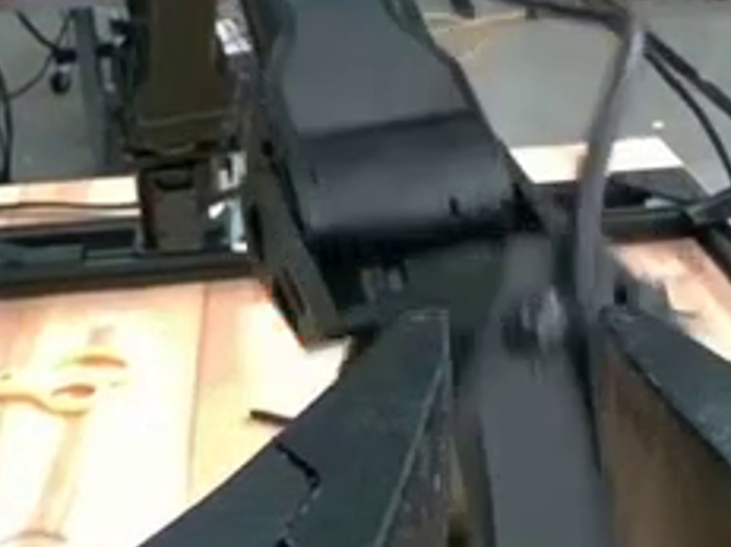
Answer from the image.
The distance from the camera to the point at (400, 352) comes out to 9.6 cm.
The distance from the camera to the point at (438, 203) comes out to 27.5 cm.
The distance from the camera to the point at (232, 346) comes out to 65.0 cm.
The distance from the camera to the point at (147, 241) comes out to 72.3 cm.
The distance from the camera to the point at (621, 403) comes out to 10.4 cm.
